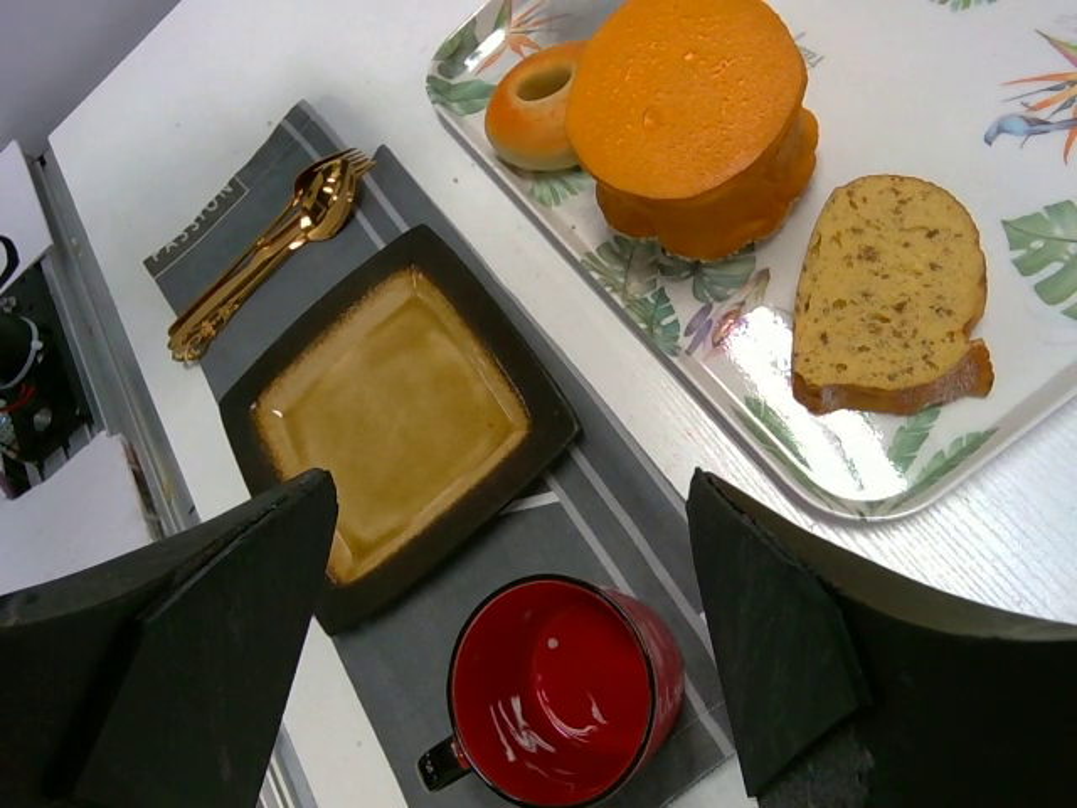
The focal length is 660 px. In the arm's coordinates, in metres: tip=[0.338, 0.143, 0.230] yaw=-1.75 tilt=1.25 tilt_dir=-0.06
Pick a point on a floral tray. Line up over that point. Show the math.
Floral tray: at (966, 110)
Going straight down, the gripper lands at: (665, 577)
Gap right in the image ≈ 0.174 m
Gap up in the image ≈ 0.233 m
Image right, in the arm's axes = (cos(yaw), sin(yaw)) = (cos(-1.75), sin(-1.75)) = (-0.178, -0.984)
Image up, in the arm's axes = (-sin(yaw), cos(yaw)) = (0.984, -0.178)
Move = gap right × image right + gap up × image up = 0.174 × (-0.178, -0.984) + 0.233 × (0.984, -0.178) = (0.198, -0.213) m
Target = tip + move = (0.338, 0.143) + (0.198, -0.213) = (0.536, -0.070) m
Length of the move = √(0.198² + (-0.213)²) = 0.291 m
Lined up to begin with (within 0.02 m)? 0.291 ≥ 0.02, so no
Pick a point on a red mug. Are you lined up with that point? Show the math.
Red mug: at (566, 672)
Going straight down, the gripper lands at: (665, 577)
Gap right in the image ≈ -0.053 m
Gap up in the image ≈ -0.046 m
Image right, in the arm's axes = (cos(yaw), sin(yaw)) = (cos(-1.75), sin(-1.75)) = (-0.178, -0.984)
Image up, in the arm's axes = (-sin(yaw), cos(yaw)) = (0.984, -0.178)
Move = gap right × image right + gap up × image up = -0.053 × (-0.178, -0.984) + (-0.046) × (0.984, -0.178) = (-0.036, 0.060) m
Target = tip + move = (0.338, 0.143) + (-0.036, 0.060) = (0.302, 0.203) m
Length of the move = √((-0.036)² + 0.060²) = 0.070 m
Lined up (within 0.02 m)? 0.070 ≥ 0.02, so no
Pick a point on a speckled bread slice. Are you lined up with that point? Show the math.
Speckled bread slice: at (892, 293)
Going straight down, the gripper lands at: (665, 577)
Gap right in the image ≈ 0.120 m
Gap up in the image ≈ 0.123 m
Image right, in the arm's axes = (cos(yaw), sin(yaw)) = (cos(-1.75), sin(-1.75)) = (-0.178, -0.984)
Image up, in the arm's axes = (-sin(yaw), cos(yaw)) = (0.984, -0.178)
Move = gap right × image right + gap up × image up = 0.120 × (-0.178, -0.984) + 0.123 × (0.984, -0.178) = (0.100, -0.140) m
Target = tip + move = (0.338, 0.143) + (0.100, -0.140) = (0.438, 0.003) m
Length of the move = √(0.100² + (-0.140)²) = 0.172 m
Lined up (within 0.02 m)? 0.172 ≥ 0.02, so no
